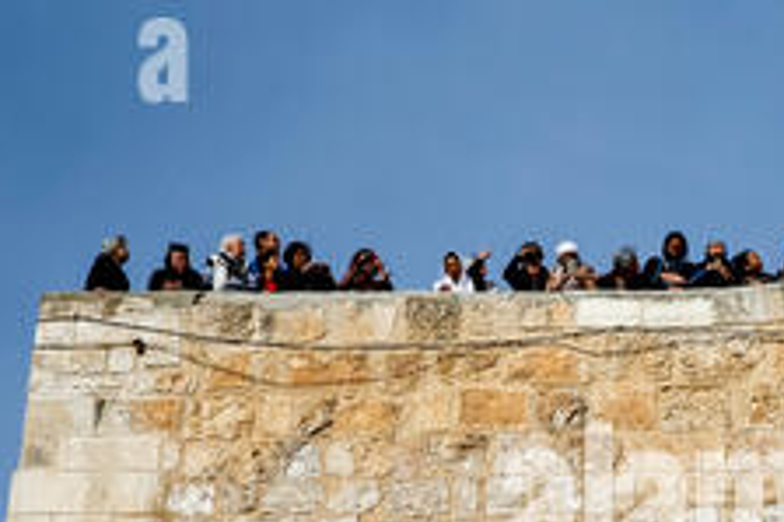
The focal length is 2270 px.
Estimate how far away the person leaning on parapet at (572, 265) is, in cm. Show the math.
Endpoints: (571, 240), (571, 291)
Physical size ≈ 27.7 cm
Apparent size = 291 - 240 = 51 px
Depth = focal length · physical size / apparent size = 2270 · 27.7 / 51 = 1232.9 cm
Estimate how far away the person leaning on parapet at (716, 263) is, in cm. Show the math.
Endpoints: (716, 239), (716, 287)
Physical size ≈ 25.6 cm
Apparent size = 287 - 239 = 48 px
Depth = focal length · physical size / apparent size = 2270 · 25.6 / 48 = 1210.7 cm
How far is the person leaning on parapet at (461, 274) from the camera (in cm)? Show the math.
Endpoints: (432, 284), (491, 284)
Physical size ≈ 32.9 cm
Apparent size = 491 - 432 = 59 px
Depth = focal length · physical size / apparent size = 2270 · 32.9 / 59 = 1265.8 cm
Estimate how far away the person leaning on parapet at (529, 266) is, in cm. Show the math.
Endpoints: (526, 241), (526, 292)
Physical size ≈ 27.4 cm
Apparent size = 292 - 241 = 51 px
Depth = focal length · physical size / apparent size = 2270 · 27.4 / 51 = 1219.6 cm
